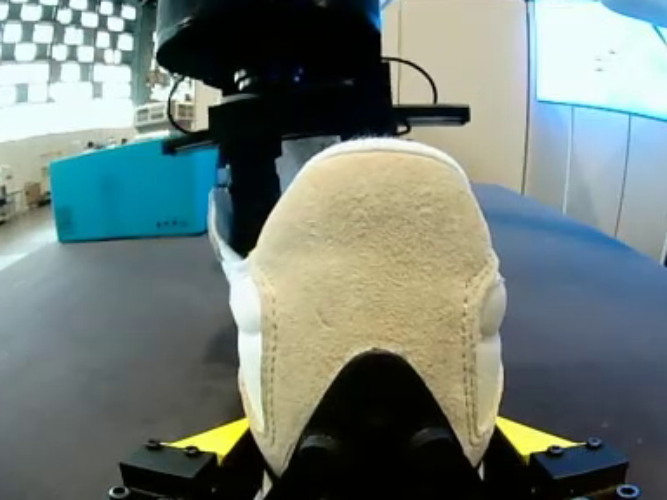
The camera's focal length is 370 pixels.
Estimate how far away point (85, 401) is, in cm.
14.8
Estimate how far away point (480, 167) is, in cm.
214.5
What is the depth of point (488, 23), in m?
1.76
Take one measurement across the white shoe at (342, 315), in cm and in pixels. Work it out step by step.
True span ~ 6.8 cm
Edge pixels: (238, 336), (503, 285)
Span in pixels = sqrt((503 - 238)**2 + (336 - 285)**2) = 270 px
